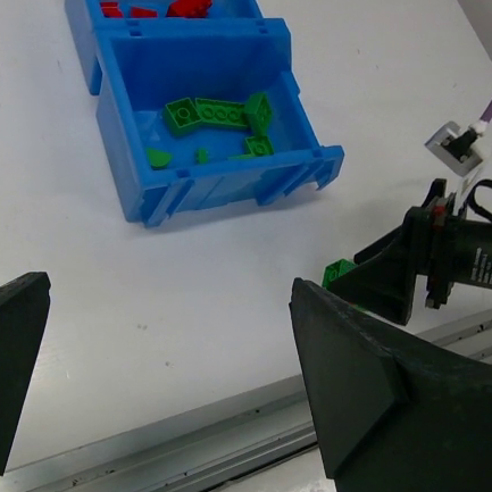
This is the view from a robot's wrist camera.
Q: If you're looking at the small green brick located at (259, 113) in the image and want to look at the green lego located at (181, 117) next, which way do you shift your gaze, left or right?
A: Left.
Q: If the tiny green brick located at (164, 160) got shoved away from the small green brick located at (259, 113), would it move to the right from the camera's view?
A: No.
